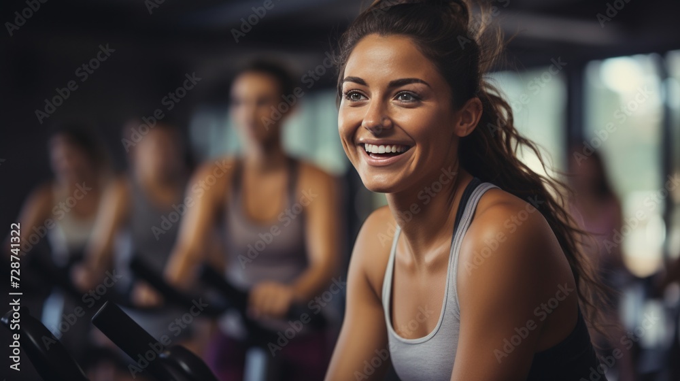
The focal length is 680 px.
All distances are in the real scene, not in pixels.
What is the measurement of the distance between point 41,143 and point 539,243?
6.63 meters

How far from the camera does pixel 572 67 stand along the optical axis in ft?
18.3

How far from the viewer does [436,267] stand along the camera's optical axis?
44.4 inches

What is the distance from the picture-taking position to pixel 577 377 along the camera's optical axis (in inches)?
42.0

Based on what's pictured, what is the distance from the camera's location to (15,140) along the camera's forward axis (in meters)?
6.57

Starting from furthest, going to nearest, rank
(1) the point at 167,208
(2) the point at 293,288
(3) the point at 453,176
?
(1) the point at 167,208 → (2) the point at 293,288 → (3) the point at 453,176

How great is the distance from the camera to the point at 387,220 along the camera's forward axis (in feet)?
4.29

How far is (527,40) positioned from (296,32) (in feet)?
8.19

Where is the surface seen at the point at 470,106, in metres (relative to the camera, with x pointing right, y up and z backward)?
(0.21, 0.14, -1.11)

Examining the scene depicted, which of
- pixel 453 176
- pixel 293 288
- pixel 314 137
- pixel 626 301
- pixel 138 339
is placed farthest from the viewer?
pixel 314 137

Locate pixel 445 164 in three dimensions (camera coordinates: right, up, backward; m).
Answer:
(0.17, 0.04, -1.11)

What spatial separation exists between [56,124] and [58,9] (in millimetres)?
1203

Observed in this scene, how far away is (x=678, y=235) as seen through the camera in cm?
511

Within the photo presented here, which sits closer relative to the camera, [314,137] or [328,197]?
[328,197]

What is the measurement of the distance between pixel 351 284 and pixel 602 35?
627 cm

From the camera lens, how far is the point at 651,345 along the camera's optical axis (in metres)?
4.50

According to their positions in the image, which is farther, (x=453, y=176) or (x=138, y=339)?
(x=453, y=176)

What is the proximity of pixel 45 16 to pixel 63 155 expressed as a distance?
343 centimetres

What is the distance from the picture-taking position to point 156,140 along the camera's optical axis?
334 cm

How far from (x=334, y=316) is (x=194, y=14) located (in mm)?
3868

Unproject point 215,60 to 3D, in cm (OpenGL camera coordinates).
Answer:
(-157, 164, -852)

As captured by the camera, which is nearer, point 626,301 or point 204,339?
point 204,339

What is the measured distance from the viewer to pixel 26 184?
6566mm
